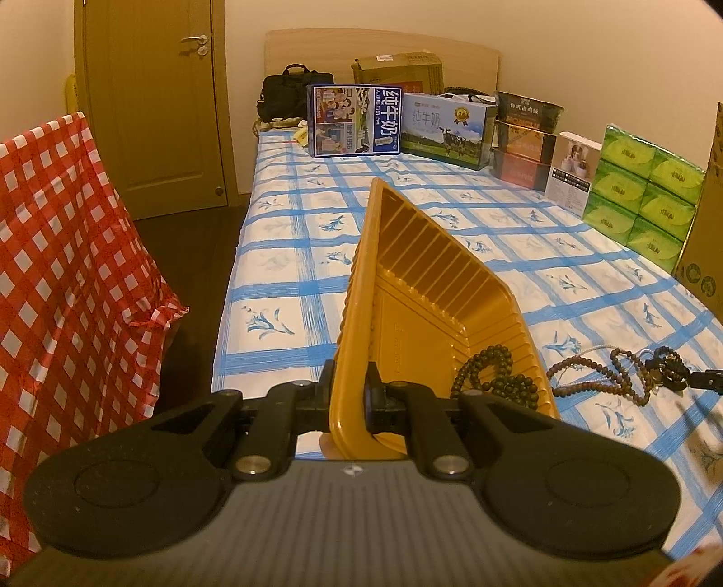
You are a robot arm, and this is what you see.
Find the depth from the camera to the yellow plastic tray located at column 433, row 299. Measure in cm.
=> The camera is 35.6 cm from the yellow plastic tray located at column 433, row 299.
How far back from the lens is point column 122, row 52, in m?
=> Roughly 1.200 m from the viewpoint.
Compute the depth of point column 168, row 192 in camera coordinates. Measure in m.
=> 1.751 m from the camera.
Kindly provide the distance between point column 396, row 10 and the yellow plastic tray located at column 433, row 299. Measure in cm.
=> It's about 183.8 cm.
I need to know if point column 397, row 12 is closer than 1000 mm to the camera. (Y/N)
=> N.
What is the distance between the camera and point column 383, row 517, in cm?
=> Estimated at 4.6 cm.
